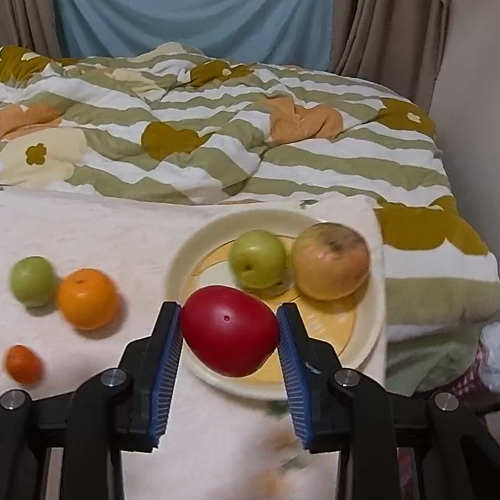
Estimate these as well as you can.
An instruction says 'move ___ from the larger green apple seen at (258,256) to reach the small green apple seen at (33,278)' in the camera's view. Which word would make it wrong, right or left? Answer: right
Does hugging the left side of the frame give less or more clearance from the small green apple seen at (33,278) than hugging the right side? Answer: less
